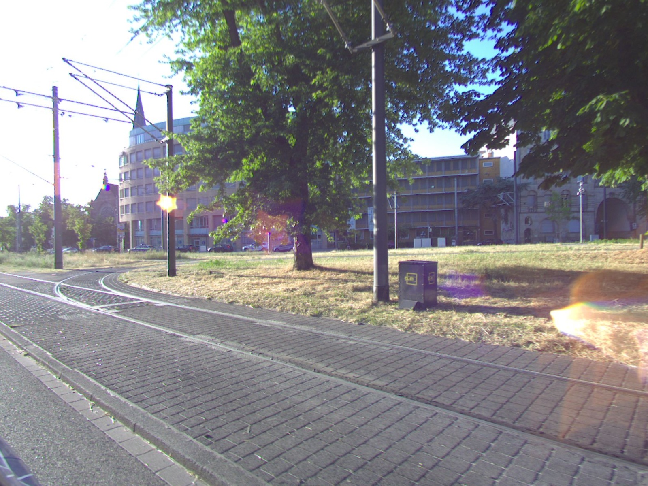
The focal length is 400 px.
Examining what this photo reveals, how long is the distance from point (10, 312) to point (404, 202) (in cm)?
7451

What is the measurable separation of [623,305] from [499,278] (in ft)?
12.6

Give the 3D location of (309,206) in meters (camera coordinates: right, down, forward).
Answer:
(-0.43, -1.04, 11.82)

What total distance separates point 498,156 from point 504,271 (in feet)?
232

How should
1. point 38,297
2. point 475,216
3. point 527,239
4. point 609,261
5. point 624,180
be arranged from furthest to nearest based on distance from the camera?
point 475,216 > point 527,239 > point 624,180 > point 609,261 > point 38,297

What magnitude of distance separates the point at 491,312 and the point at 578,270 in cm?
587

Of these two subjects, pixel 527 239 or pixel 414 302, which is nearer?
pixel 414 302

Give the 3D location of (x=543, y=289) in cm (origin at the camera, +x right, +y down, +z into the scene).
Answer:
(461, 95, 865)

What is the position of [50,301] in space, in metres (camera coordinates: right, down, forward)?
(-7.39, 1.52, 10.69)

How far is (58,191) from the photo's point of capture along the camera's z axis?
25.1m

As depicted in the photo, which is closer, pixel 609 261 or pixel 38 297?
pixel 38 297

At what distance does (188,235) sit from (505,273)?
7461 centimetres

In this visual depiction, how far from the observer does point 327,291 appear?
9651mm

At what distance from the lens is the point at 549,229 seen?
70.2m

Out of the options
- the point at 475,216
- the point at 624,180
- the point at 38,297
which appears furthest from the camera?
the point at 475,216

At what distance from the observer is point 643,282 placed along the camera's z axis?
340 inches

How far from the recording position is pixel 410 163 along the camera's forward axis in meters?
16.7

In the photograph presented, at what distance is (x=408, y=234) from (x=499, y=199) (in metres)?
20.2

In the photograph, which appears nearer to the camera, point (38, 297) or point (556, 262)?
point (38, 297)

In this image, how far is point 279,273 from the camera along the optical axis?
43.4 feet

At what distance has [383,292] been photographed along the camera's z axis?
8013mm

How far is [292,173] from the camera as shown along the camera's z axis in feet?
36.5

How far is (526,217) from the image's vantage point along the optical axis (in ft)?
228
